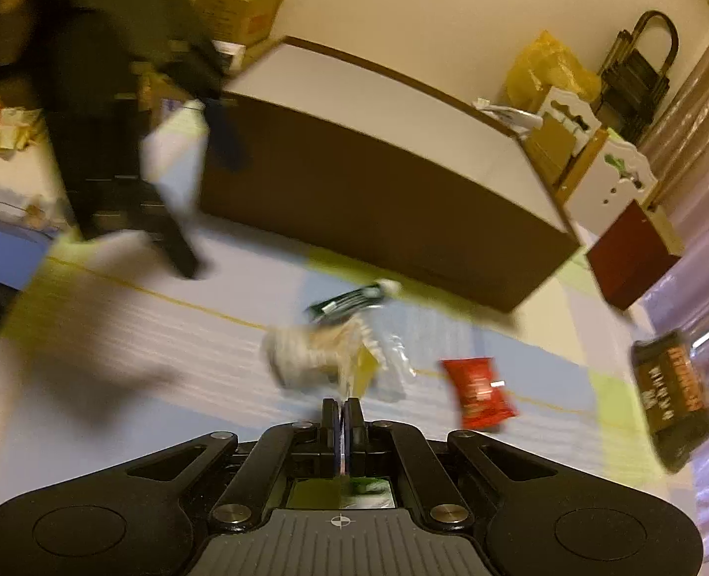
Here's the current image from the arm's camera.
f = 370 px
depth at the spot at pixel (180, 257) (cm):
15
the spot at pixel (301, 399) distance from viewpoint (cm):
23
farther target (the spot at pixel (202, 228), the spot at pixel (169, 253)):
spot at pixel (202, 228)
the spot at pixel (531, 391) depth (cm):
32
